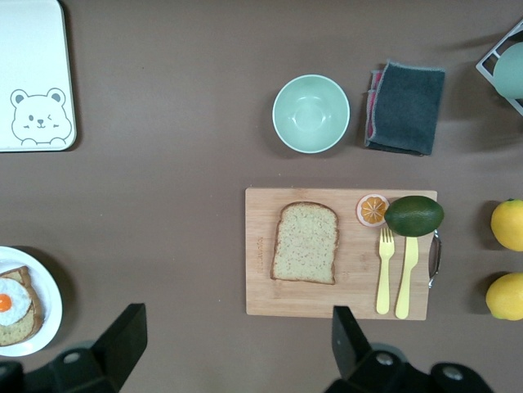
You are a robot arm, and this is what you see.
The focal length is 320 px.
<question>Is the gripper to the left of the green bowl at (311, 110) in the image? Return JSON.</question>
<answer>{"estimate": true}</answer>
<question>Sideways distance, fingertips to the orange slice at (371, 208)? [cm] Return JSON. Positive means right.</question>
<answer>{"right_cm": 20.0}</answer>
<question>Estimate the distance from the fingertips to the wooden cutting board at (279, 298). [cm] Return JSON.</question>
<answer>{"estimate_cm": 44.3}</answer>
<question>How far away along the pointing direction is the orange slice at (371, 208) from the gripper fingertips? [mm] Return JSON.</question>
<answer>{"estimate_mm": 380}</answer>
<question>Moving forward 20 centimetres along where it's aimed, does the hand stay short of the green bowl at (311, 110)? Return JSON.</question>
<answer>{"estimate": true}</answer>
